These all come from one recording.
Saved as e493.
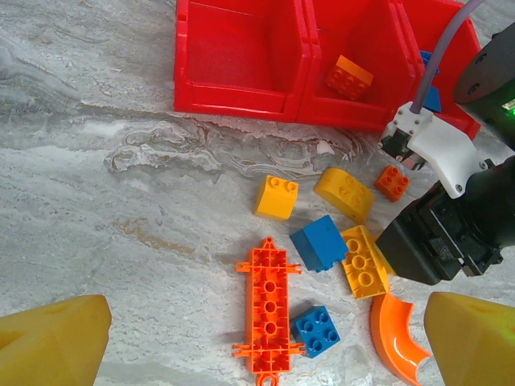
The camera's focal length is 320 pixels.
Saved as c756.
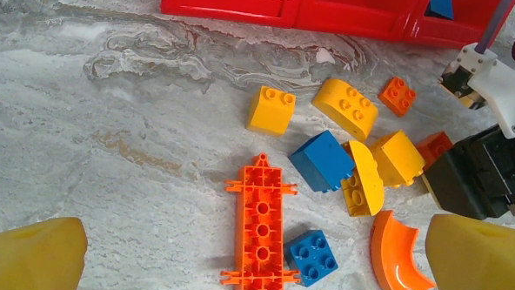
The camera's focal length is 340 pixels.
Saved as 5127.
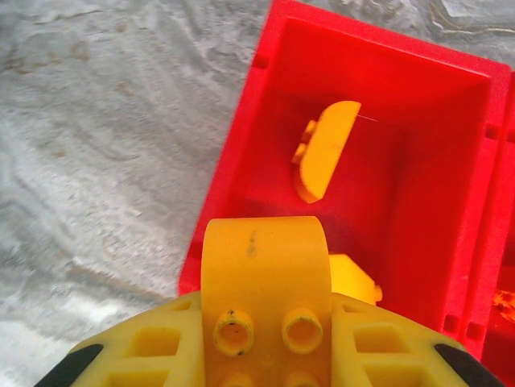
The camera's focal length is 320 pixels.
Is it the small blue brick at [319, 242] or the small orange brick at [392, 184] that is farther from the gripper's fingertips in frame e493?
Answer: small orange brick
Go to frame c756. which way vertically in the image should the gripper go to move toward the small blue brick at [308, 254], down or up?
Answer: down
